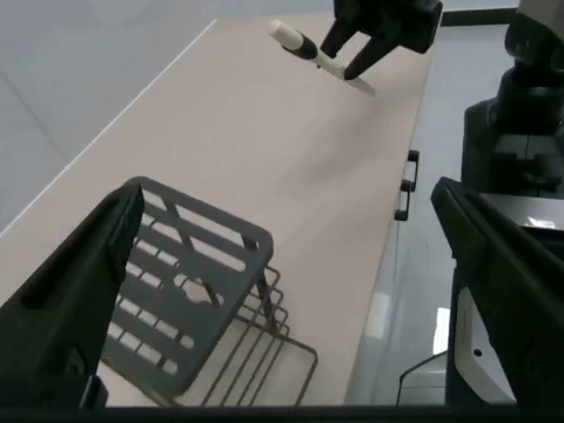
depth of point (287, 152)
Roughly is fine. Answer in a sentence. It's 62 cm away.
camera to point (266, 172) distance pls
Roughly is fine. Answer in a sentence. It's about 59 cm away.
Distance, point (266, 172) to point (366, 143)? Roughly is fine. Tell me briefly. Roughly 16 cm in a straight line.
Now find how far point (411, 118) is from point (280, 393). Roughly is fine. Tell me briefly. Approximately 47 cm.
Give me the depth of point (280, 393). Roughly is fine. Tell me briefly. 36 cm.
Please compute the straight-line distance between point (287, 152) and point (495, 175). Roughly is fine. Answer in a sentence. My estimate is 29 cm.
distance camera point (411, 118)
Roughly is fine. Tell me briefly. 63 cm from the camera.
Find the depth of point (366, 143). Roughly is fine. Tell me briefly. 60 cm or so.
